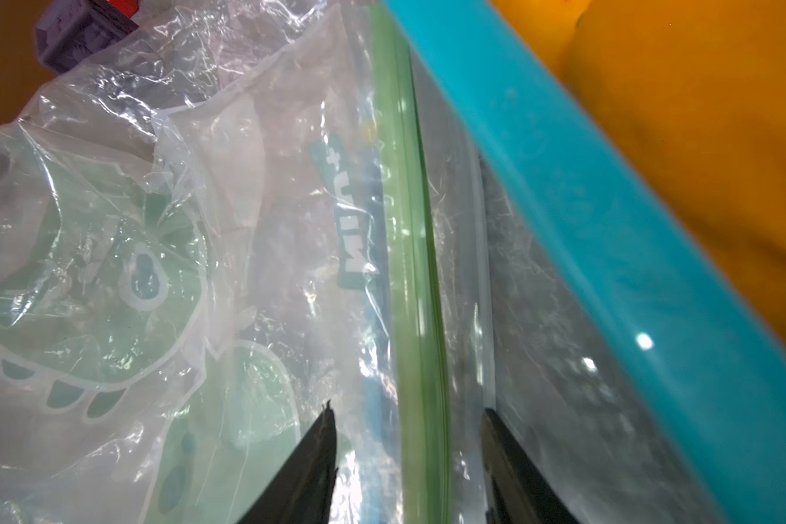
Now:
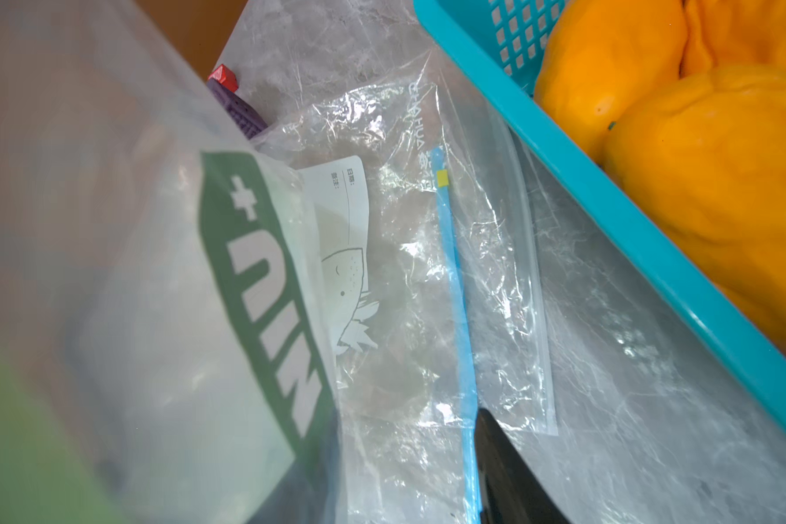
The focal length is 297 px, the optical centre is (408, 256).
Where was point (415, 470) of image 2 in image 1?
out of view
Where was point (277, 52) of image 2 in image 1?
out of view
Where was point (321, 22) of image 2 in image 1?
out of view
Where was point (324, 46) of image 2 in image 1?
out of view
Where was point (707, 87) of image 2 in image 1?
out of view
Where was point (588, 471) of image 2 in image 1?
out of view
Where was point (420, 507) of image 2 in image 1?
out of view
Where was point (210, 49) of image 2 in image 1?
out of view
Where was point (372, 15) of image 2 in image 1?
out of view
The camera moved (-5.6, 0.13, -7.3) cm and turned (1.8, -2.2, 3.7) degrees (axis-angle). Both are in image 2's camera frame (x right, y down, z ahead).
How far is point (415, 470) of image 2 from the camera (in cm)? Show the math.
Same point in image 1: out of view, so can't triangulate
Estimated depth ≈ 21.5 cm
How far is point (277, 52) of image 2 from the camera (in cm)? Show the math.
Same point in image 1: out of view, so can't triangulate
Estimated depth ≈ 37.3 cm
